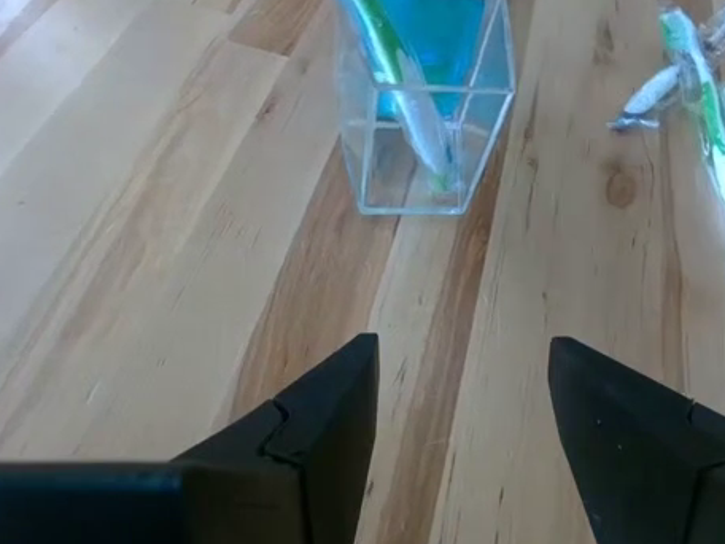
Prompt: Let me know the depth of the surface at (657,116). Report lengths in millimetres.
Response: around 297 millimetres

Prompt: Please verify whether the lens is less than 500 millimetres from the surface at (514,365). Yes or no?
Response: yes

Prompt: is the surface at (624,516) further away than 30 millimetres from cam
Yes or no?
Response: yes

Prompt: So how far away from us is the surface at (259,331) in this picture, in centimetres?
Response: around 22.0 centimetres

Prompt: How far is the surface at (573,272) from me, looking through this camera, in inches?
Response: around 9.5 inches

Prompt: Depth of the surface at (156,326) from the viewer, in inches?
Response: around 8.6 inches

